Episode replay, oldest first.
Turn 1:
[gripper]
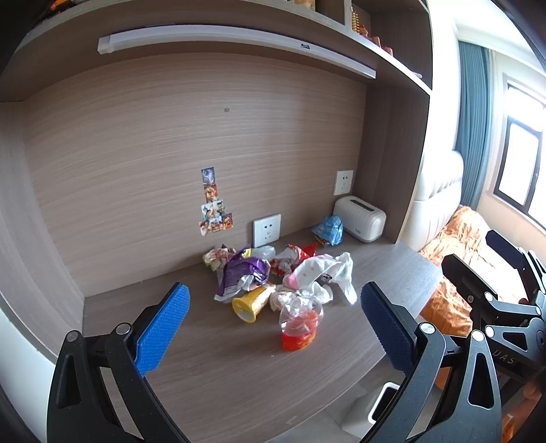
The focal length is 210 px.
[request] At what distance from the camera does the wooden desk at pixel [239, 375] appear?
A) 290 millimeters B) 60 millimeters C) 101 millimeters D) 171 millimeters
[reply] A
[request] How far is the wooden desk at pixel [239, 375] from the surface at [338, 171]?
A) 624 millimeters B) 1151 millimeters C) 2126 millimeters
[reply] A
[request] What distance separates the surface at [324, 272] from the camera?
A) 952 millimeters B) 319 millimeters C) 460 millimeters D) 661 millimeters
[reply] C
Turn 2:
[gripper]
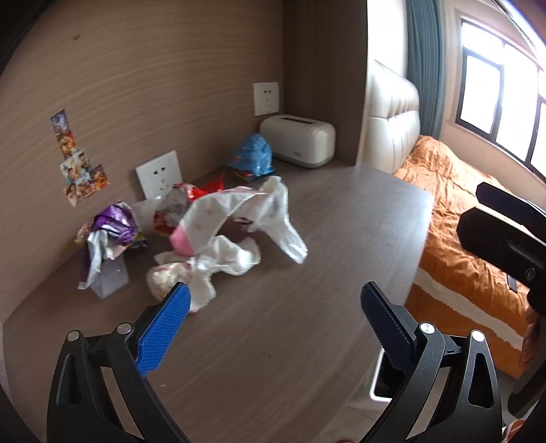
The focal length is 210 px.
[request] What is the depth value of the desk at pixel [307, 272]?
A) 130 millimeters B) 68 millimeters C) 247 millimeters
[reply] C
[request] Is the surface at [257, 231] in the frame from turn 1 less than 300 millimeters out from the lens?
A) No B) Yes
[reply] A
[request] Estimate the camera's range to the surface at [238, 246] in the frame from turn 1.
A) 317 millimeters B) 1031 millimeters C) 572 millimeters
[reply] C
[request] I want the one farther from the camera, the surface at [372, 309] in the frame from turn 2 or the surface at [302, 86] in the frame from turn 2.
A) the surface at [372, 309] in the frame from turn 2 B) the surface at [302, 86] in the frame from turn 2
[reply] B
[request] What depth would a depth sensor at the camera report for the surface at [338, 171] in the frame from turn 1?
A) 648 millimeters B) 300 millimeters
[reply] A
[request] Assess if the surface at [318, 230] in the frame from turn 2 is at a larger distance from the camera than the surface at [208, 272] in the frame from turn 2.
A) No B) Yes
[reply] B
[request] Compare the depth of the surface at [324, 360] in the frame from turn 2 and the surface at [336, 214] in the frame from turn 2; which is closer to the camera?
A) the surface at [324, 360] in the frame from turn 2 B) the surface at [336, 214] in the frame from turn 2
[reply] A
